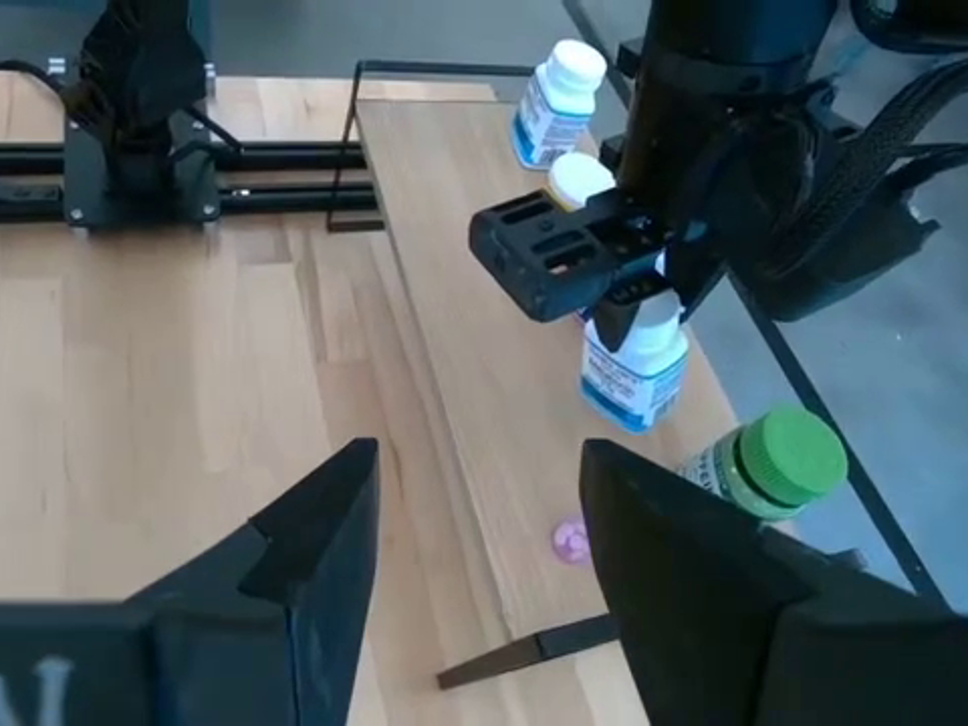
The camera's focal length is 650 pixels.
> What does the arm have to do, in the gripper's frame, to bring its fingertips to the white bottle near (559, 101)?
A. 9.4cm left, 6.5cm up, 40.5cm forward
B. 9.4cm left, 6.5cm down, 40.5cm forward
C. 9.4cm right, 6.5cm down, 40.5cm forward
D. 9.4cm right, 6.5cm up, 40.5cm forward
D
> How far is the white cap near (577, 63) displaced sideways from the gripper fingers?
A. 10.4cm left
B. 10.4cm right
B
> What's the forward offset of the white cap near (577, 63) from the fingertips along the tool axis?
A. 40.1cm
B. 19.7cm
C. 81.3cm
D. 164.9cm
A
